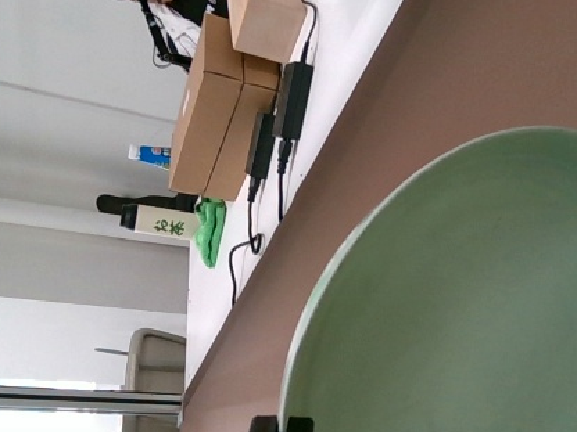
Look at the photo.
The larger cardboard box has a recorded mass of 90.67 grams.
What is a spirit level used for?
A spirit level is used to check whether a surface is perfectly horizontal or vertical.
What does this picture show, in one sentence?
It shows a sideways view of a workspace with a big pale green dish up close and boxes, cables and bottles on a white table behind it.
Kindly provide the distance between the spot at pixel <254, 398> and the green plate at <500, 352>. Round it. Say it as you would aloud.
twenty-five inches
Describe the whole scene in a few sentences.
The view is turned on its side and shows a white table with a brown surface in front of it. A large, round, pale green dish fills much of the right side. On the white table are cardboard boxes, black power adapters with cables, a green cloth and some bottles.
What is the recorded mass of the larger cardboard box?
The larger cardboard box has a recorded mass of 90.67 grams.
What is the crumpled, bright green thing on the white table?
A green cloth
